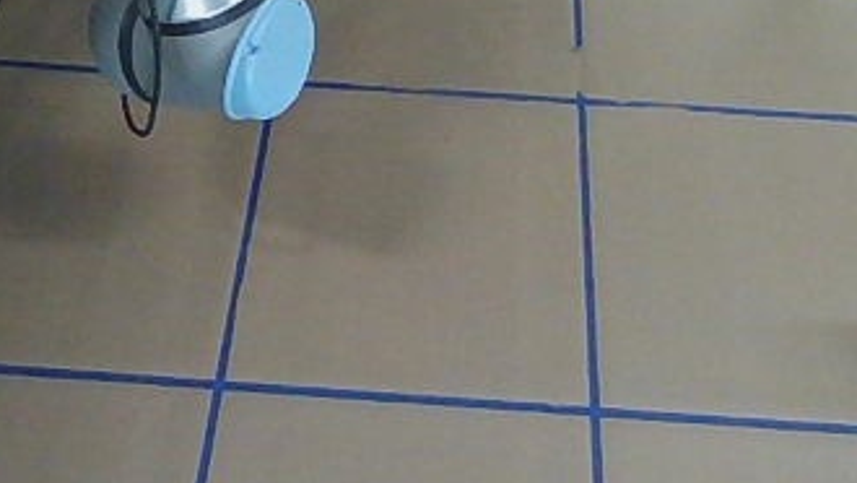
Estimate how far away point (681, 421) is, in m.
0.999
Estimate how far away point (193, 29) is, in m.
0.801
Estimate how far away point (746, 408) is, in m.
1.005
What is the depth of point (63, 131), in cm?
120.5
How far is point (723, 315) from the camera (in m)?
1.066
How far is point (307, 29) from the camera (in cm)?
86.9
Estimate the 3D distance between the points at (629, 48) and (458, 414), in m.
0.554
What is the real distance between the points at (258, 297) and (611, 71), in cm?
54.7
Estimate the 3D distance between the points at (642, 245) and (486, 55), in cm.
32.9
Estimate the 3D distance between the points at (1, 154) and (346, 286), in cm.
47.1
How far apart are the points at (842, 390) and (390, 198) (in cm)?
53.8
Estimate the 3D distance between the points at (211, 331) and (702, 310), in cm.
54.9
